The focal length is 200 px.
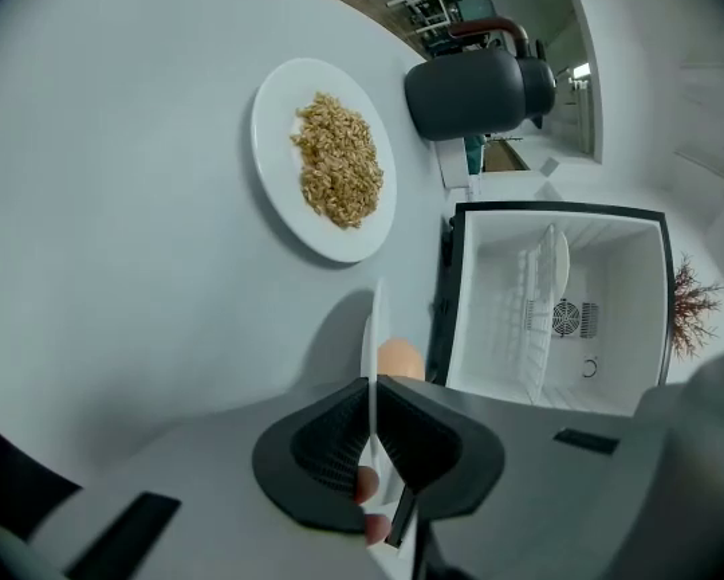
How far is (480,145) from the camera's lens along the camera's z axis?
13.69 inches

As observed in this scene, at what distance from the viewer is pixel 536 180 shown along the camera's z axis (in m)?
1.599

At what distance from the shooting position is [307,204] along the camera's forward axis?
4.36 inches

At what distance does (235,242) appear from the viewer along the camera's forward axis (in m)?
0.087

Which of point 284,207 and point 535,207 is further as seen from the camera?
point 535,207

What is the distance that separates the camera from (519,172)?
1.842 meters

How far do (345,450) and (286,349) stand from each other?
65 millimetres

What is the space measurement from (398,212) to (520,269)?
0.450 metres

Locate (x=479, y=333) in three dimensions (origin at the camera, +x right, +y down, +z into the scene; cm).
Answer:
(31.8, 12.2, 50.3)

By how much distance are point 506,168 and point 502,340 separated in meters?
3.277

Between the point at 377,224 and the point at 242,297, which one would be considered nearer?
the point at 242,297

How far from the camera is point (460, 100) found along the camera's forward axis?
0.649 feet

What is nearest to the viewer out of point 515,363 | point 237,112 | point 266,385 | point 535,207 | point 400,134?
point 237,112

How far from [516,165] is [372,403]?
143.83 inches

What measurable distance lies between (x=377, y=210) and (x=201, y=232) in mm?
137

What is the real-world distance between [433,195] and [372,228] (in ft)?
0.846

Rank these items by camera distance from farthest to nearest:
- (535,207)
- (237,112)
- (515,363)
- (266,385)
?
(515,363) → (535,207) → (266,385) → (237,112)

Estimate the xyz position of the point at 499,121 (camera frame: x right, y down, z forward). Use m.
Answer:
(0.201, -0.245, 0.206)

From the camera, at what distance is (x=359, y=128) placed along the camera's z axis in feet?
0.415

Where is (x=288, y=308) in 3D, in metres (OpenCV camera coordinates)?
(-0.043, 0.011, 0.117)

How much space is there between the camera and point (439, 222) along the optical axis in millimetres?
394

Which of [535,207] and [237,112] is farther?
[535,207]

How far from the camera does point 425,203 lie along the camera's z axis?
31.6cm
